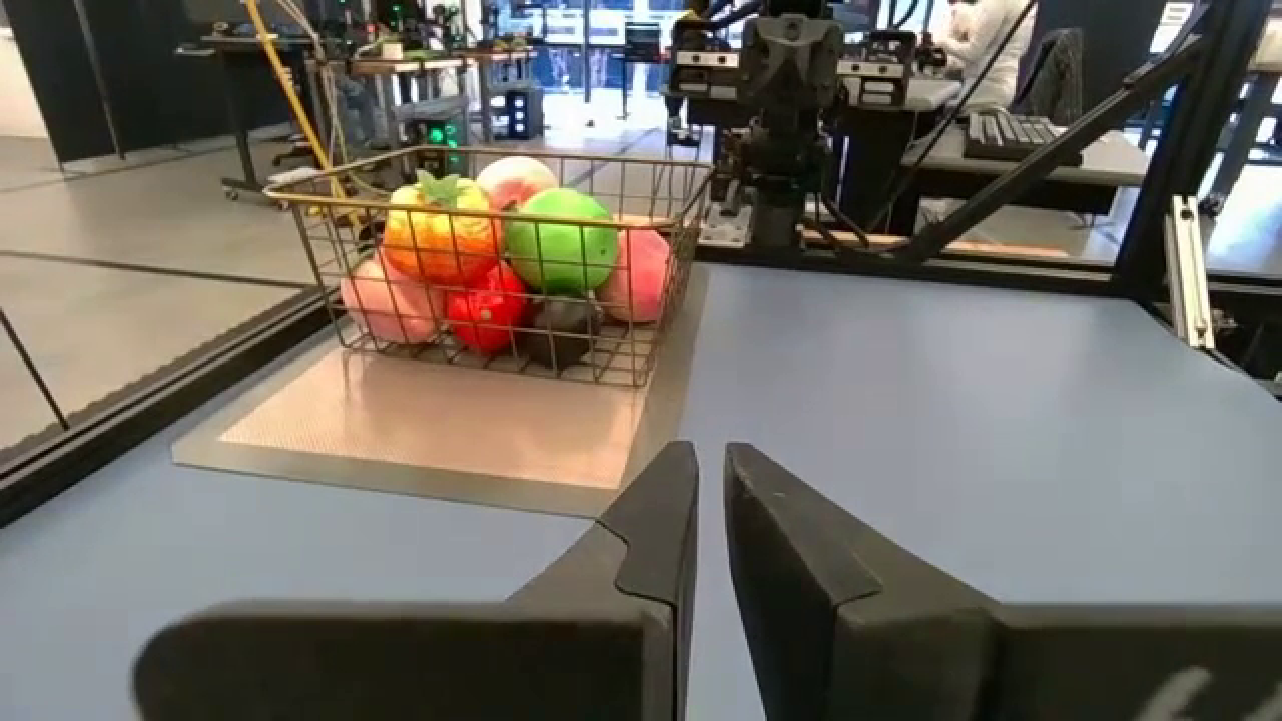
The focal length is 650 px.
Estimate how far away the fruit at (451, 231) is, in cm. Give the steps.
Actual span: about 7.1 cm
Opposite edges: (388, 220), (496, 240)
Span in pixels = sqrt((496 - 388)^2 + (240 - 220)^2) = 110 px
Depth = focal length * actual span / span in pixels = 650 * 7.1 / 110 = 42.0 cm
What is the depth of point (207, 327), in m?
2.65
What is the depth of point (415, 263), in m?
0.45
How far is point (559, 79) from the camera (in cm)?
508.9
